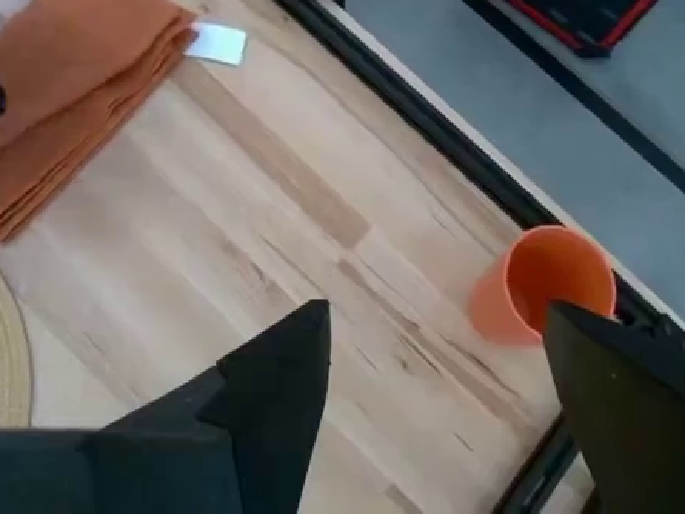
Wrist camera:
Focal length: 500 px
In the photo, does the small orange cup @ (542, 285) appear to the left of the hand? Nope.
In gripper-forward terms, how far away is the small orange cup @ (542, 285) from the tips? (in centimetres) 25 centimetres.
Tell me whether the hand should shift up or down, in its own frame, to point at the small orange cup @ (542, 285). Down.
